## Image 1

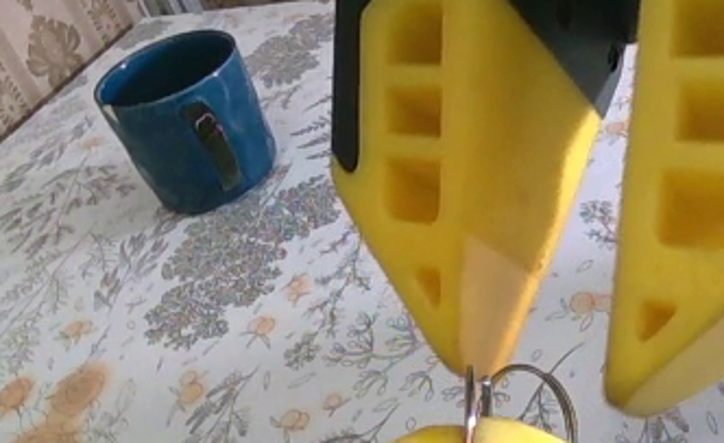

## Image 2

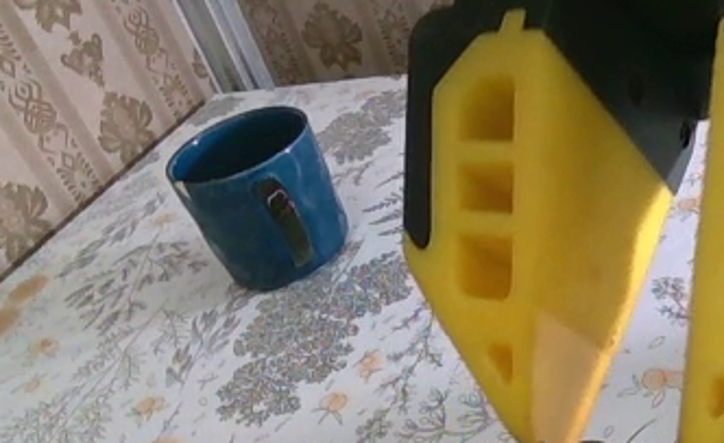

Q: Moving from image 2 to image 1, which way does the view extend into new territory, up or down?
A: down
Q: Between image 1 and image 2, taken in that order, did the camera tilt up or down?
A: up
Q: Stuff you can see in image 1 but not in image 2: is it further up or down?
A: down
